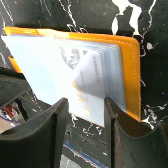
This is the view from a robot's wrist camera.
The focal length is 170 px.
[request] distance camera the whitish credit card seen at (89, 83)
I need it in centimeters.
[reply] 15
